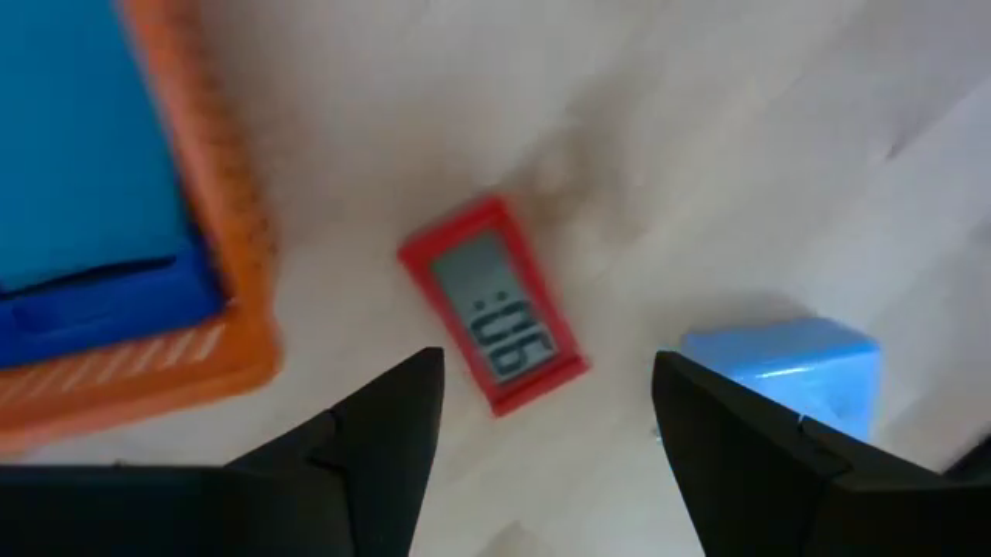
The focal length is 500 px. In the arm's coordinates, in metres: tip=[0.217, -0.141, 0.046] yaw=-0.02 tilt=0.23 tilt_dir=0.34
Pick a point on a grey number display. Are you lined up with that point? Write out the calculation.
Grey number display: pixel (493, 304)
Going straight down, the gripper lands at: (500, 305)
Gap right in the image ~ -0.002 m
Gap up in the image ~ 0.001 m
Image right, in the arm's axes = (cos(yaw), sin(yaw)) = (cos(-0.02), sin(-0.02)) = (1.000, -0.020)
Image up, in the arm's axes = (-sin(yaw), cos(yaw)) = (0.020, 1.000)
Move = gap right * image right + gap up * image up = -0.002 * (1.000, -0.020) + 0.001 * (0.020, 1.000) = (-0.002, 0.001) m
Goal = tip + move = (0.217, -0.141) + (-0.002, 0.001) = (0.215, -0.140) m
Length of the move = sqrt((-0.002)**2 + 0.001**2) = 0.002 m
Lined up (within 0.02 m)? 0.002 < 0.02, so yes
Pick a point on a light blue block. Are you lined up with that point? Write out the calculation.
Light blue block: pixel (782, 364)
Going straight down, the gripper lands at: (500, 305)
Gap right in the image ~ 0.091 m
Gap up in the image ~ -0.022 m
Image right, in the arm's axes = (cos(yaw), sin(yaw)) = (cos(-0.02), sin(-0.02)) = (1.000, -0.020)
Image up, in the arm's axes = (-sin(yaw), cos(yaw)) = (0.020, 1.000)
Move = gap right * image right + gap up * image up = 0.091 * (1.000, -0.020) + (-0.022) * (0.020, 1.000) = (0.091, -0.024) m
Goal = tip + move = (0.217, -0.141) + (0.091, -0.024) = (0.308, -0.165) m
Length of the move = sqrt(0.091**2 + (-0.024)**2) = 0.094 m
Lined up (within 0.02 m)? 0.094 >= 0.02, so no
